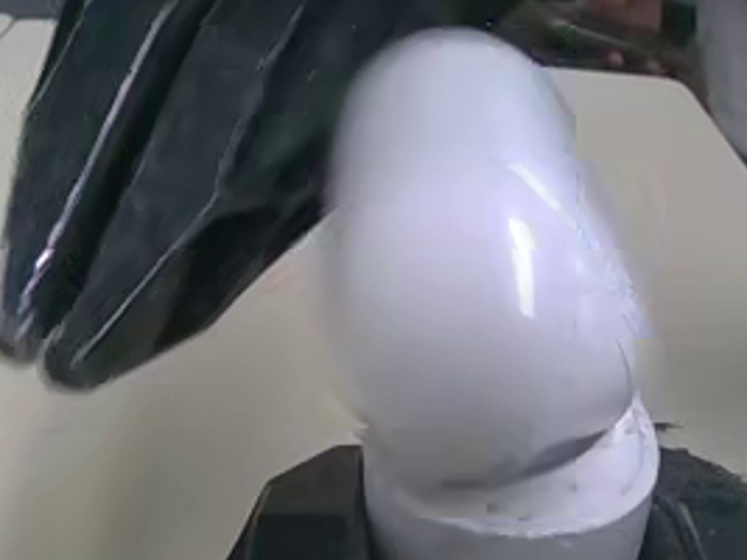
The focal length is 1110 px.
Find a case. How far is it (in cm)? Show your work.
Pixel: (488, 415)
Opposite edges: (353, 411), (638, 366)
Apparent span = √((638 − 353)² + (411 − 366)²) = 289 px
Actual span ≈ 1.8 cm
Depth = focal length × actual span ÷ apparent span = 1110 × 1.8 ÷ 289 = 6.9 cm
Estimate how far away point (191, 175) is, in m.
0.088
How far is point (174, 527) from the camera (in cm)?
27.5
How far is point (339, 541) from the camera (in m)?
0.074
